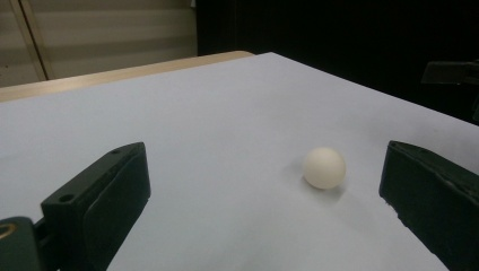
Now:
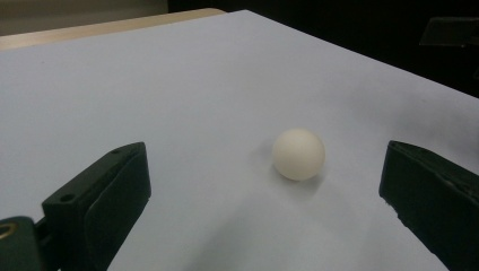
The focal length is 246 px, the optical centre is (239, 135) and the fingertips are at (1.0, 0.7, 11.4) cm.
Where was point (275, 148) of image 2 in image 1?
[304, 162]
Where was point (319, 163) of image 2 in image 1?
[341, 175]
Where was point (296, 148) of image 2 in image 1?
[322, 161]
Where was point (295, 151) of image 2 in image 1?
[321, 164]
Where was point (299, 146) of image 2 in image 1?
[325, 160]
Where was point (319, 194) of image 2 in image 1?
[341, 202]
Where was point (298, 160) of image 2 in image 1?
[324, 171]
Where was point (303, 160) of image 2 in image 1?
[328, 172]
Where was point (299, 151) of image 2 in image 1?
[325, 164]
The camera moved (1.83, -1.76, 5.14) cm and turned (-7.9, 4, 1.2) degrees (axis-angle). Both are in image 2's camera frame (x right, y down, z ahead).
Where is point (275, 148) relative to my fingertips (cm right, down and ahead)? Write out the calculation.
In image 1: (304, 162)
Lens distortion: small
With the camera's turn undone = (304, 162) rotated by (7.9, -4, -1.2) degrees = (286, 127)
Disparity in y = 127 − 148 = -21 px
Pixels from centre = 127 − 135 = -8 px
Depth = (focal length × move down − pixels from centre × move ahead) ÷ disparity = (246 × (-1.76) − (-8) × 5.14) ÷ (-21) = (-432.96 − (-41.12)) ÷ (-21) = -391.84 ÷ (-21) = 18.7 cm
Right of the camera = (x − centre x) × depth ÷ focal length = (275 − 239) × 18.7 ÷ 246 = 2.7 cm
Down from the camera = (y − centre y) × depth ÷ focal length = (148 − 135) × 18.7 ÷ 246 = 1.0 cm
Offset = (right, down, depth) − fingertips = (2.7, 1.0, 18.7) − (1.0, 0.7, 11.4) = (1.7, 0.3, 7.3) cm
Between the fingers? no
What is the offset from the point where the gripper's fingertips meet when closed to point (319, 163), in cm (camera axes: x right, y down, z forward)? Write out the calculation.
In image 1: (341, 175)
Lens distortion: small
With the camera's turn undone = (341, 175) rotated by (7.9, -4, -1.2) degrees = (321, 138)
Disparity in y = 138 − 163 = -25 px
Pixels from centre = 138 − 135 = 3 px
Depth = (focal length × move down − pixels from centre × move ahead) ÷ disparity = (246 × (-1.76) − 3 × 5.14) ÷ (-25) = (-432.96 − 15.42) ÷ (-25) = -448.38 ÷ (-25) = 17.9 cm
Right of the camera = (x − centre x) × depth ÷ focal length = (319 − 239) × 17.9 ÷ 246 = 5.8 cm
Down from the camera = (y − centre y) × depth ÷ focal length = (163 − 135) × 17.9 ÷ 246 = 2.0 cm
Offset = (right, down, depth) − fingertips = (5.8, 2.0, 17.9) − (1.0, 0.7, 11.4) = (4.8, 1.3, 6.5) cm
Between the fingers? no
